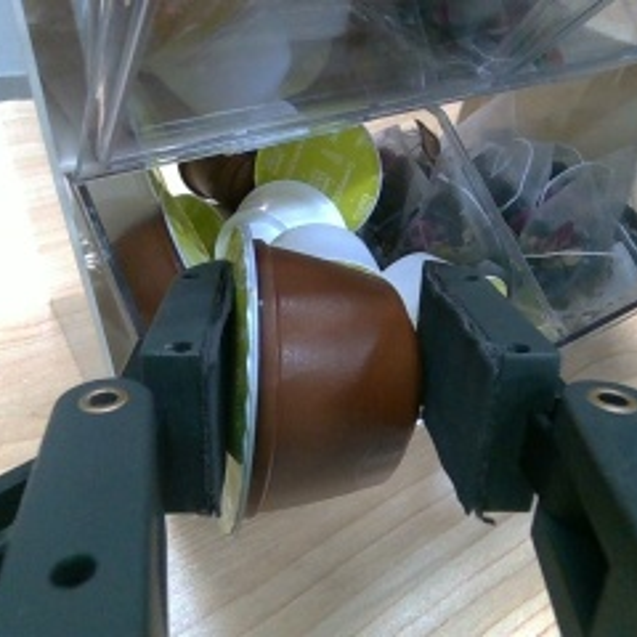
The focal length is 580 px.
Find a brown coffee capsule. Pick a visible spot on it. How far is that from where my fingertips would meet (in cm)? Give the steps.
Where the fingertips would meet: pixel (340, 329), depth ≈ 11.2 cm
Brown coffee capsule: pixel (338, 362), depth ≈ 9.2 cm
Forward = object depth − fingertip depth = 9.2 − 11.2 = -2.0 cm
Right of the fingertips ≈ -0.2 cm
Down from the fingertips ≈ 0.5 cm
Straight-line distance = √(forward² + right² + down²) = √((-2.0)² + (-0.2)² + 0.5²) = 2.1 cm
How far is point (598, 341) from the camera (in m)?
0.30
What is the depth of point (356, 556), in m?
0.21
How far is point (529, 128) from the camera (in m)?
0.28
